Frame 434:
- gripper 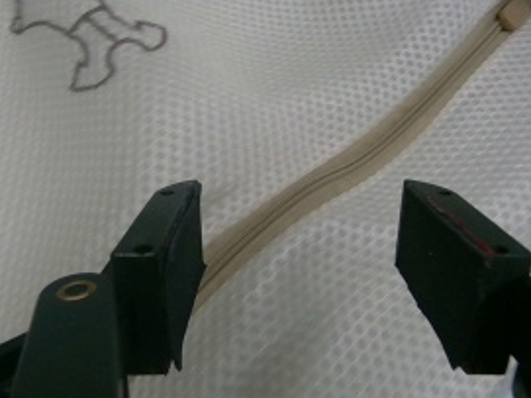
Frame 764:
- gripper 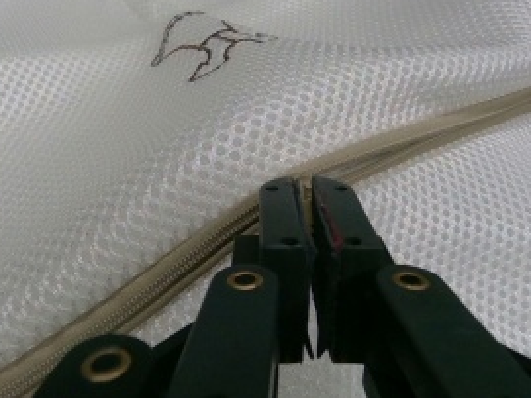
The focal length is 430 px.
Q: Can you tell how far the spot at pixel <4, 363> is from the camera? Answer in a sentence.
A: From the viewpoint of this photo, the spot at pixel <4, 363> is 10.8 cm away.
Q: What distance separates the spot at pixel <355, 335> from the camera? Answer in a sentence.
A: Measured from the camera, the spot at pixel <355, 335> is 7.8 cm away.
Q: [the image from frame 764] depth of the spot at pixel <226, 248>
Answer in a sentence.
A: The distance from the camera to the spot at pixel <226, 248> is 13.0 cm.
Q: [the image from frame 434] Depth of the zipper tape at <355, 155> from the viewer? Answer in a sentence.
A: Along the camera's viewing axis, the zipper tape at <355, 155> is 17.4 cm out.
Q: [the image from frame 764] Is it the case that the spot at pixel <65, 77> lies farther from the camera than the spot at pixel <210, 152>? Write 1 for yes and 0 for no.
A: 1
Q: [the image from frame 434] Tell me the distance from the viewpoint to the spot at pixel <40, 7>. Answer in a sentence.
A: The depth of the spot at pixel <40, 7> is 18.6 cm.
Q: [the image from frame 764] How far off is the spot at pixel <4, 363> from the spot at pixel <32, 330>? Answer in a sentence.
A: Between the spot at pixel <32, 330> and the spot at pixel <4, 363>, the distance is 1.1 cm.
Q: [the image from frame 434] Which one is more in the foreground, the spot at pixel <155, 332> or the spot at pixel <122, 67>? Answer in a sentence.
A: Between the spot at pixel <155, 332> and the spot at pixel <122, 67>, the one that comes first in depth is the spot at pixel <155, 332>.
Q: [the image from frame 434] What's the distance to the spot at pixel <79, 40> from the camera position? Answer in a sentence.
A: The range from the camera to the spot at pixel <79, 40> is 18.3 cm.
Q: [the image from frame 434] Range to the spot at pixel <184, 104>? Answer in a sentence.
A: In camera coordinates, the spot at pixel <184, 104> has a depth of 17.1 cm.
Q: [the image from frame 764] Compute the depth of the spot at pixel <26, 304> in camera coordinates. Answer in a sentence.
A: The depth of the spot at pixel <26, 304> is 10.9 cm.
